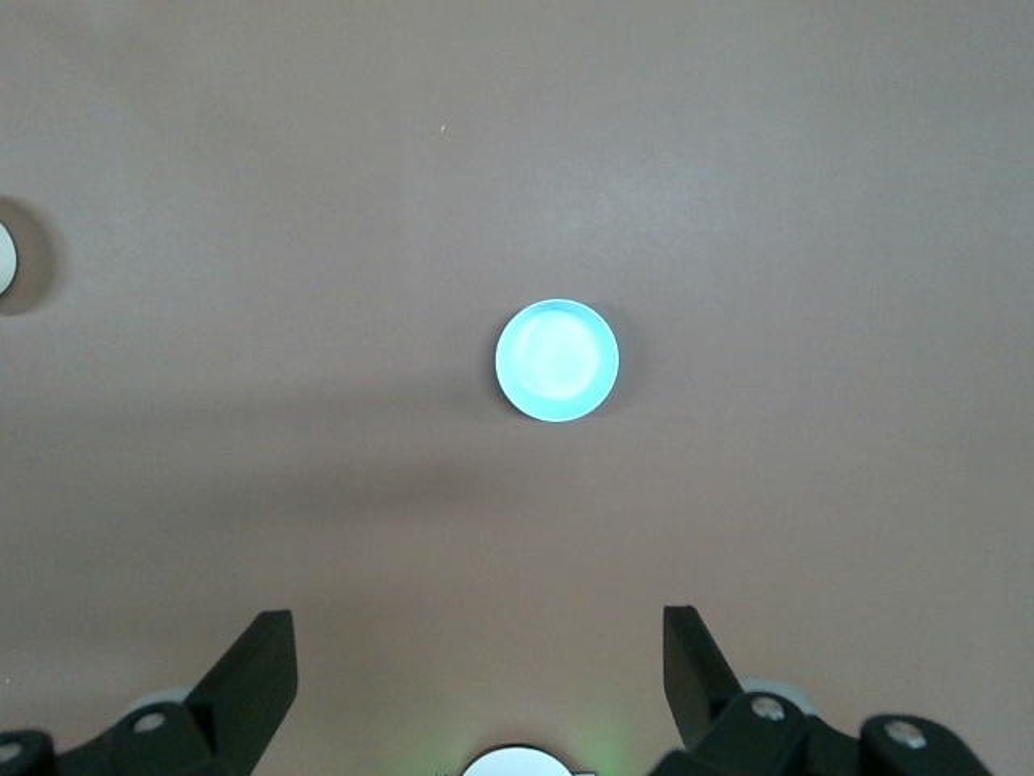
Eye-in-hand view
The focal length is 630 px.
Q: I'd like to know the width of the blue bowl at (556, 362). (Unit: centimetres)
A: That'd be about 12.3 cm.
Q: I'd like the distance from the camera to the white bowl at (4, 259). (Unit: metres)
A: 0.615 m from the camera.
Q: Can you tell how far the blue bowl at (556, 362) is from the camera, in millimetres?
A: That's 636 mm.
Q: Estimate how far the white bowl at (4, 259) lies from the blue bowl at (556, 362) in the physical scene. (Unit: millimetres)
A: Close to 559 mm.
